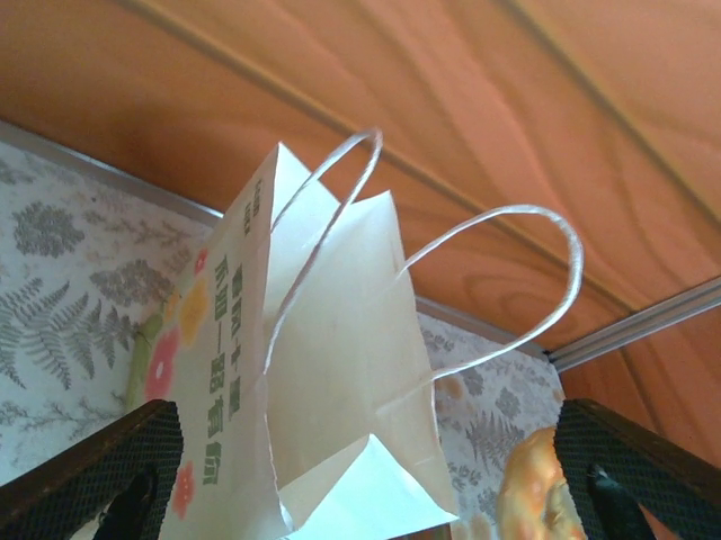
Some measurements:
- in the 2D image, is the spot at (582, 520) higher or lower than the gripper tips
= lower
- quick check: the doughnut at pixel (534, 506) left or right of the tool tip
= right
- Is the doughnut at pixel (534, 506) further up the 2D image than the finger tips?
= no
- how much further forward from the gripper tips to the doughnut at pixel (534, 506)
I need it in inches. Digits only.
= 4.4
